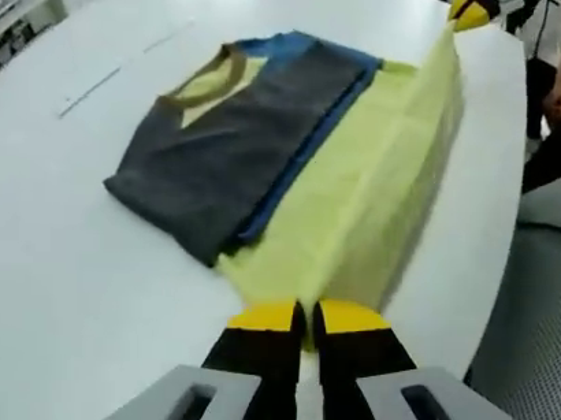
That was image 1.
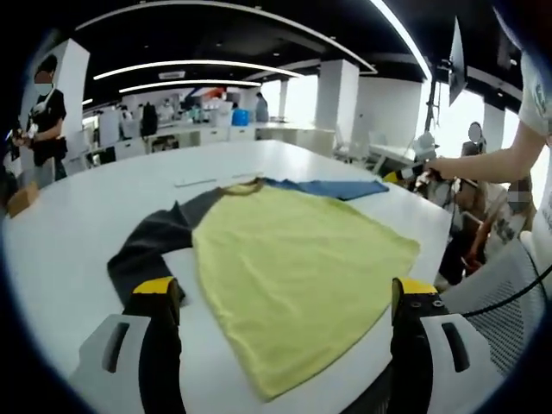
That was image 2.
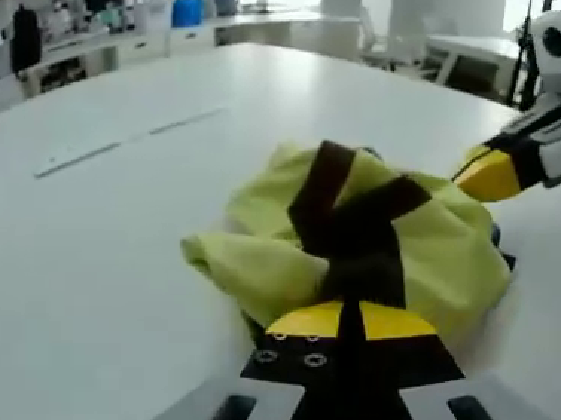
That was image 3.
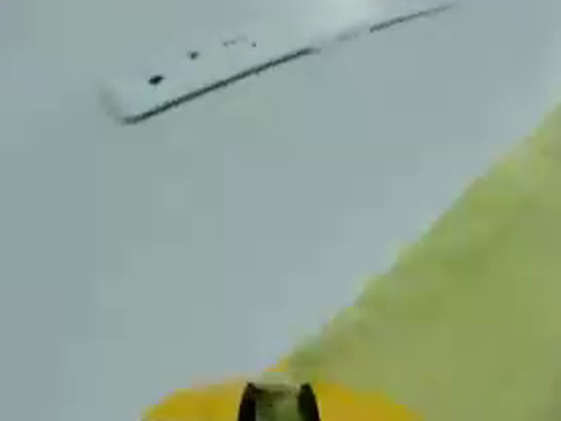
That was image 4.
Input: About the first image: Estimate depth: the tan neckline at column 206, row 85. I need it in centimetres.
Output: Roughly 32.3 centimeters from the viewpoint.
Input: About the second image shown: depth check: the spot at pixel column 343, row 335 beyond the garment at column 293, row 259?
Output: no
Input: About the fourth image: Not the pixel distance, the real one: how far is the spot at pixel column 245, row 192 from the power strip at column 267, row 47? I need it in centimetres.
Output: ~12.9 centimeters
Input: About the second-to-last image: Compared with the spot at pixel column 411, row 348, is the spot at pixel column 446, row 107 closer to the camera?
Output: no
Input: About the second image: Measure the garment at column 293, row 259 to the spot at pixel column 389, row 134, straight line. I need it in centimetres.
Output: Estimated: 464.8 centimeters.
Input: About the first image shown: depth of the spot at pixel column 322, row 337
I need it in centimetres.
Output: 8.9 centimeters from the camera.
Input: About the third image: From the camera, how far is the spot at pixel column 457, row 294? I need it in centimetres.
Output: Estimated at 11.8 centimeters.
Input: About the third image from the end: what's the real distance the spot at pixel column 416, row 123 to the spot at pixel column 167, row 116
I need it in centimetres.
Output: Close to 692.0 centimeters.
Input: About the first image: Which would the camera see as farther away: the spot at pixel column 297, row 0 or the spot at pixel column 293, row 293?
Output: It's the spot at pixel column 297, row 0.
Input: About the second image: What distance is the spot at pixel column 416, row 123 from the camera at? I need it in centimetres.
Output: Looks like 312.3 centimeters.
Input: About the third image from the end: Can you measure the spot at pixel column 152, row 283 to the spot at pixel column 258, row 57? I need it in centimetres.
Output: That's roughly 528.3 centimeters.
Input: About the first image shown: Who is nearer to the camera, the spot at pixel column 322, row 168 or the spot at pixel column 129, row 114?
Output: Should be the spot at pixel column 322, row 168.
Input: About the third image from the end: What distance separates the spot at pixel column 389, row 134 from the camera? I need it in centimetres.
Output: It's roughly 371.3 centimeters from the lens.
